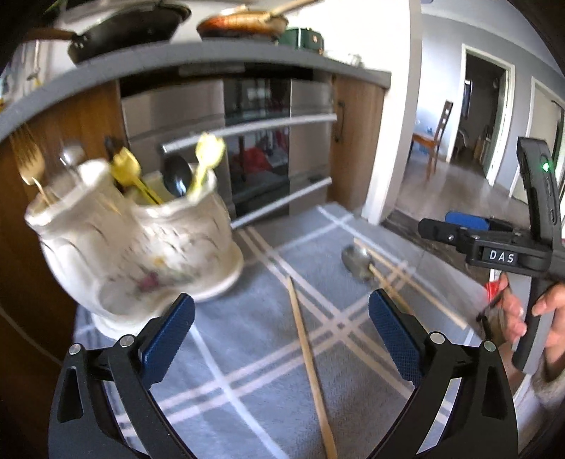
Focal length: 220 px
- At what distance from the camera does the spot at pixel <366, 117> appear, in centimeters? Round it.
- About 77 centimeters from the camera.
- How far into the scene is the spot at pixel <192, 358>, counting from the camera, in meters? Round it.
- About 0.16 meters.
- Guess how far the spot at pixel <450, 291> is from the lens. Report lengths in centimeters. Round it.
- About 21 centimeters from the camera.
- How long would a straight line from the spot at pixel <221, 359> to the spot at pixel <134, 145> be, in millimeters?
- About 355 millimeters, straight-line.
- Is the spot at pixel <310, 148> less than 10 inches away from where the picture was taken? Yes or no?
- no
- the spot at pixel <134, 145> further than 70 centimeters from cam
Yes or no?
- no
